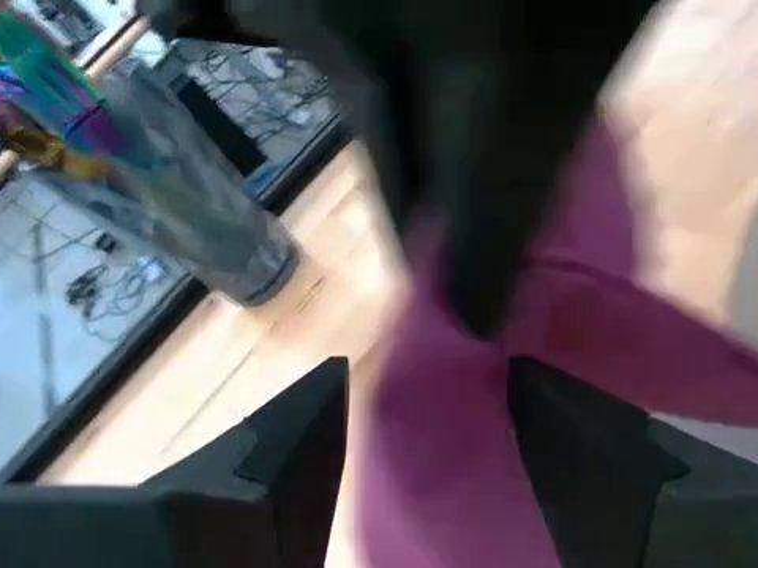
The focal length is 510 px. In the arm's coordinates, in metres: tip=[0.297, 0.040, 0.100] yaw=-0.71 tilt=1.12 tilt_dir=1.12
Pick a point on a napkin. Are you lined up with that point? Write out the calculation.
Napkin: pixel (427, 426)
Going straight down, the gripper lands at: (430, 378)
Gap right in the picture: about -0.005 m
Gap up in the picture: about -0.007 m
Picture right, in the arm's axes = (cos(yaw), sin(yaw)) = (cos(-0.71), sin(-0.71)) = (0.758, -0.652)
Picture up, in the arm's axes = (-sin(yaw), cos(yaw)) = (0.652, 0.758)
Move = gap right * picture right + gap up * picture up = -0.005 * (0.758, -0.652) + (-0.007) * (0.652, 0.758) = (-0.008, -0.002) m
Target = tip + move = (0.297, 0.040) + (-0.008, -0.002) = (0.289, 0.038) m
Length of the move = sqrt((-0.008)^2 + (-0.002)^2) = 0.008 m
Lined up (within 0.02 m)? 0.008 < 0.02, so yes
